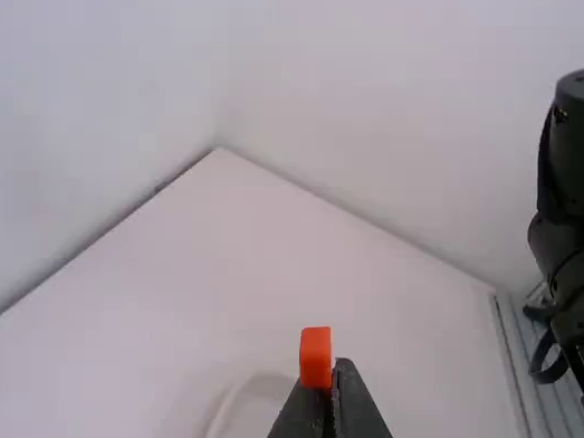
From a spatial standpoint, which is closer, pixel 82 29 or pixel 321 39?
pixel 82 29

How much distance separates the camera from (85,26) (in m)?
0.42

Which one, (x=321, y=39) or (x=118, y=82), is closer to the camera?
(x=118, y=82)

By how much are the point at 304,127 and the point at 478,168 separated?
0.36 m

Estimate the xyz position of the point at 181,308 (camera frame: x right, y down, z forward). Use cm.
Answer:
(-14.0, 11.5, 56.8)

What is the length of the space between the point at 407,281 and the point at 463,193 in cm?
22.4

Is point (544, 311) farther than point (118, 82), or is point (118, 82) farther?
point (544, 311)

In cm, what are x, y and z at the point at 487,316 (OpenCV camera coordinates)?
(39.3, 19.7, 84.4)

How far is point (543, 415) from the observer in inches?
24.67

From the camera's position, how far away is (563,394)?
2.203 ft

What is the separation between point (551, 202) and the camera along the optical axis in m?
0.21

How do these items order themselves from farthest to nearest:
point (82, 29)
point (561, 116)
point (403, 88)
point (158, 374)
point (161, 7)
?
point (403, 88) → point (161, 7) → point (158, 374) → point (82, 29) → point (561, 116)

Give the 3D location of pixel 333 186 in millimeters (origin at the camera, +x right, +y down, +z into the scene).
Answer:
(92, -72, 958)

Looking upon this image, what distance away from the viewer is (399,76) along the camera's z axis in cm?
81.6

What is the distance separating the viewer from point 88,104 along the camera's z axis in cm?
47.9

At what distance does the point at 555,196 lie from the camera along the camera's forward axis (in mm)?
211

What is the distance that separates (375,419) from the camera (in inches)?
2.60

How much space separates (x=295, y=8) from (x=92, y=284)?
1.948ft

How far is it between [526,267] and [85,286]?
84.6 centimetres

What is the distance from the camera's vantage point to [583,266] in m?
0.20

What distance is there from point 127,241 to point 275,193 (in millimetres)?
348

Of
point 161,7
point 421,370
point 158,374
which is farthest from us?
point 421,370

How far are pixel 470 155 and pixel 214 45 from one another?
51.9cm
